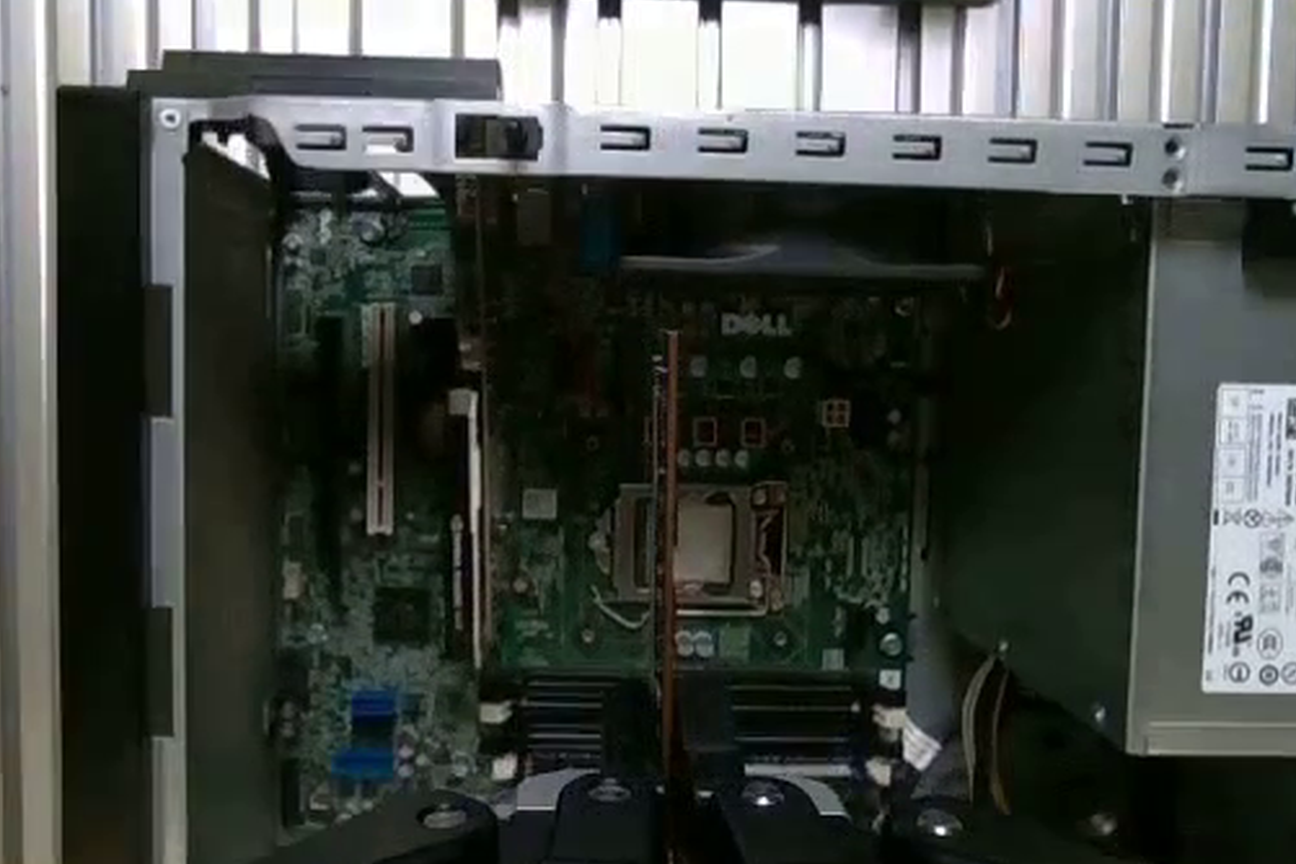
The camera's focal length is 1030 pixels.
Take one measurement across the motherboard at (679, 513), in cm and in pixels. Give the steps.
Real size ~ 24.4 cm
Edges: (283, 509), (914, 516)
Apparent size = sqrt((914 - 283)**2 + (516 - 509)**2) = 631 px
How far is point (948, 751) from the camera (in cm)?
41.1
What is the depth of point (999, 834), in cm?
10.5
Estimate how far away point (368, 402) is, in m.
0.386
